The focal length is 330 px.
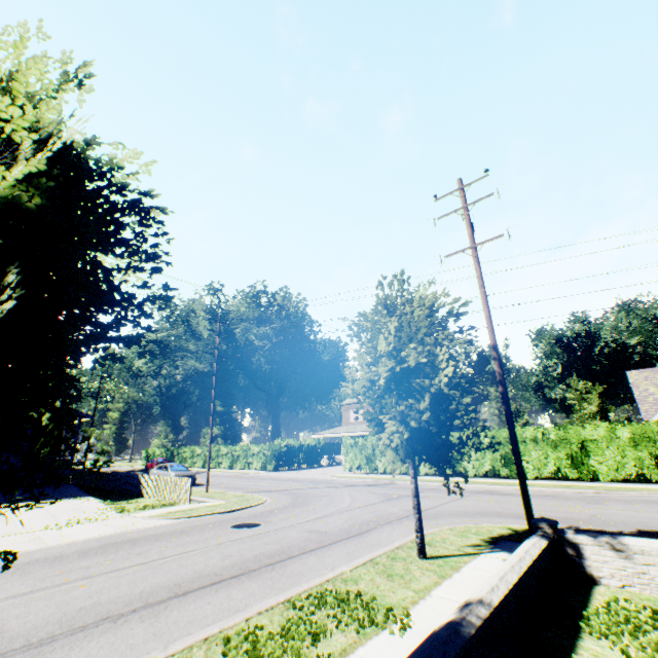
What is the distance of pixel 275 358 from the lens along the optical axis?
6350 centimetres

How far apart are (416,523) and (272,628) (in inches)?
164

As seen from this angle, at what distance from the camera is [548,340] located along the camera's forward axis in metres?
64.9

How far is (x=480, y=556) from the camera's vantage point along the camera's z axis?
7723 millimetres

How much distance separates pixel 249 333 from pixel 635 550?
62073mm

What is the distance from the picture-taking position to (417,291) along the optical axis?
10.6m

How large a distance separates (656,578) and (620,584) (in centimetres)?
58

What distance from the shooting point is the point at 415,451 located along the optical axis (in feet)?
25.2

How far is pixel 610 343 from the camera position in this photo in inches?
2266

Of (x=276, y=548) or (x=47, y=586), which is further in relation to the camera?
(x=276, y=548)

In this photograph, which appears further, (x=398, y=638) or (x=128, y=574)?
(x=128, y=574)

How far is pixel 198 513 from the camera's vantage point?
46.3 feet

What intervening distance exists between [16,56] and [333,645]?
706cm

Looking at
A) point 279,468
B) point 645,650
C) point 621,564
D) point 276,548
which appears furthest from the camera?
point 279,468

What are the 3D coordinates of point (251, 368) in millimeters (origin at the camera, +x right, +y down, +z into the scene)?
(-15498, 7903, 65688)

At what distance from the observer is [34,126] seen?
159 inches

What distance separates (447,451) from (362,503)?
9.21 meters

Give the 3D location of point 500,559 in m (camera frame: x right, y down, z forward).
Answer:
(3.89, 5.25, 7.48)

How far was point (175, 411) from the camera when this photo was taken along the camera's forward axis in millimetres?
74812

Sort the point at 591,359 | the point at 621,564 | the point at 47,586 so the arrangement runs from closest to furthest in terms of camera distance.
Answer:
1. the point at 621,564
2. the point at 47,586
3. the point at 591,359

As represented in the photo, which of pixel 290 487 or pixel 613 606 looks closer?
pixel 613 606

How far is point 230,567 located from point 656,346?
78.9 meters

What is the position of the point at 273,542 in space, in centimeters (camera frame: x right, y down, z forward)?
(-165, 639, 985)
